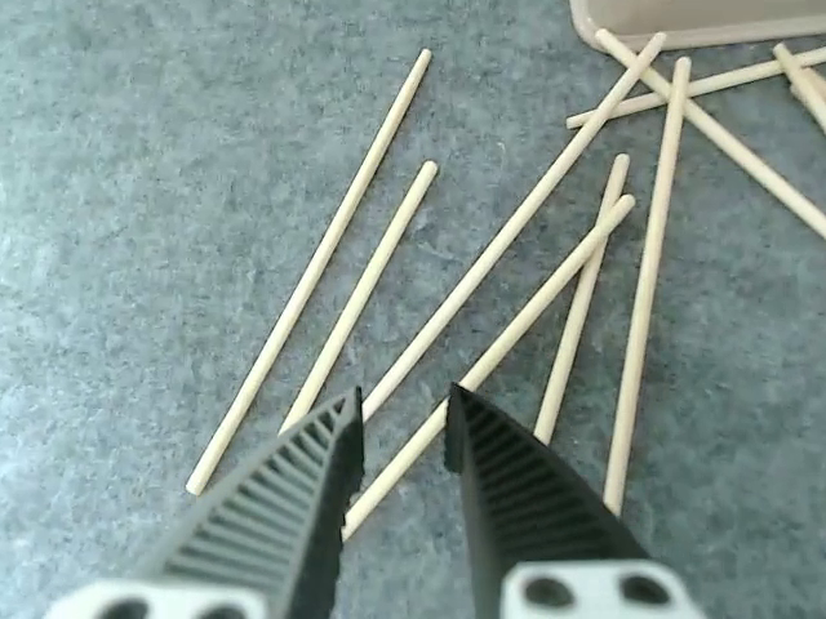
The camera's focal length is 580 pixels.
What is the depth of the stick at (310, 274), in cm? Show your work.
True size ≈ 19.3 cm
Endpoints: (192, 493), (430, 53)
Size in the image = √((430 − 192)² + (493 − 53)²) = 500 px
Distance from the camera = focal length × true size / size in the image = 580 × 19.3 / 500 = 22.4 cm
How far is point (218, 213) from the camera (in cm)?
23.2
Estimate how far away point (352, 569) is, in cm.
19.3
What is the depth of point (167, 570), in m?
0.08
